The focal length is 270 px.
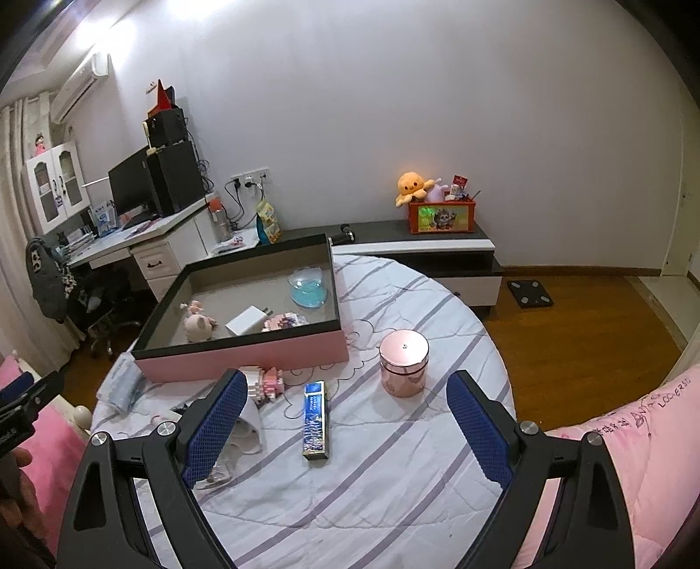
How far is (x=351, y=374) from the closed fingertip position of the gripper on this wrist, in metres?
0.153

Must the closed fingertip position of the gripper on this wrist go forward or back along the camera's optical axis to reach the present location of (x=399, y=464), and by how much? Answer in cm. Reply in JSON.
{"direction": "forward", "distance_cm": 6.0}

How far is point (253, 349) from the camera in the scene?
27.2 centimetres

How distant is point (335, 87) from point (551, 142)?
122.8cm

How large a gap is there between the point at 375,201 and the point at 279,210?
549 mm

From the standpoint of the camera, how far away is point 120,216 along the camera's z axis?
148.7 centimetres

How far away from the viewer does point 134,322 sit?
157.1 cm

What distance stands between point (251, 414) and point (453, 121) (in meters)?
1.462

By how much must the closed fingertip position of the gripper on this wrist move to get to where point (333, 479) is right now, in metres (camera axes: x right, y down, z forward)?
(-0.010, 0.110, 0.057)

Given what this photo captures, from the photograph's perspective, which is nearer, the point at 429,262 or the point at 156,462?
the point at 156,462

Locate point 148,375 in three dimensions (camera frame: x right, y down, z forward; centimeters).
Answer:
(-26.5, 10.2, 28.6)

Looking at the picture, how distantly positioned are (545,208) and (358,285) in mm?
1554

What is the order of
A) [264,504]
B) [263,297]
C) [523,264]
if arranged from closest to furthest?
1. [264,504]
2. [263,297]
3. [523,264]

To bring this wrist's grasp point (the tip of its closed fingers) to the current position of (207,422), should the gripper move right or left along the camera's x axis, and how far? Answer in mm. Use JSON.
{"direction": "left", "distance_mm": 46}

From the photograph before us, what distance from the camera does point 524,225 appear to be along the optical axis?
4.354 ft

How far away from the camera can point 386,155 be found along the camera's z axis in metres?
1.231

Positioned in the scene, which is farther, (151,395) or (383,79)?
(383,79)

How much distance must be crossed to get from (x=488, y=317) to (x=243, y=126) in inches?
65.77

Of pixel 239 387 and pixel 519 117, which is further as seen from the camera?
pixel 519 117

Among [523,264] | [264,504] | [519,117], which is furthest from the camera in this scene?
[523,264]

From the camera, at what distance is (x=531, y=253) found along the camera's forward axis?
142.5 centimetres

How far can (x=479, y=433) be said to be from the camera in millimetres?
75

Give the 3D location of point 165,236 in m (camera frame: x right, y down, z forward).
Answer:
(-0.844, -0.302, 1.043)

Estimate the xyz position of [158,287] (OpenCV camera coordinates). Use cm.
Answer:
(-99.7, -7.0, 120.0)

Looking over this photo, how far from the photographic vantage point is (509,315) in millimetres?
1258

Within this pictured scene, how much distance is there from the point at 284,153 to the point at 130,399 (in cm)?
136.5

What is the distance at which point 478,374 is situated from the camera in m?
0.247
